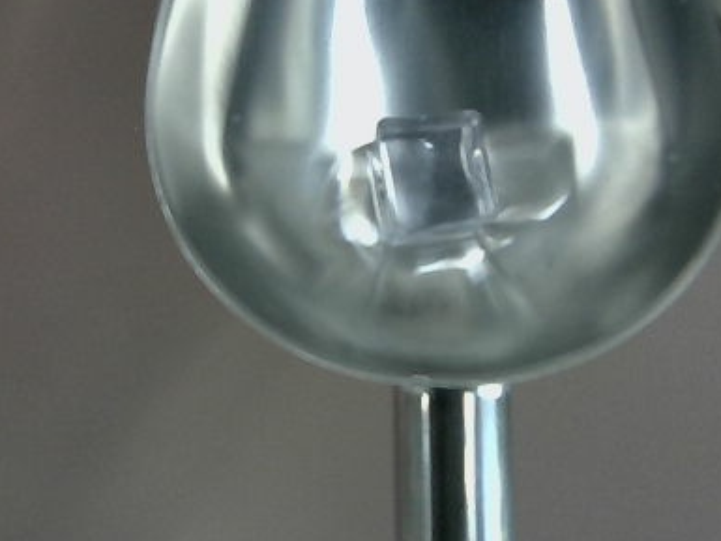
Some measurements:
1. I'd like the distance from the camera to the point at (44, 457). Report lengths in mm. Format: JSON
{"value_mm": 350}
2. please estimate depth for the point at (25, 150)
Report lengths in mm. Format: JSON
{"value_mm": 332}
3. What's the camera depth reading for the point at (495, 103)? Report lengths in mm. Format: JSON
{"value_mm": 143}
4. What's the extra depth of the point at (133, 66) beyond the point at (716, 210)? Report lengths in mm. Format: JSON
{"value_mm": 183}
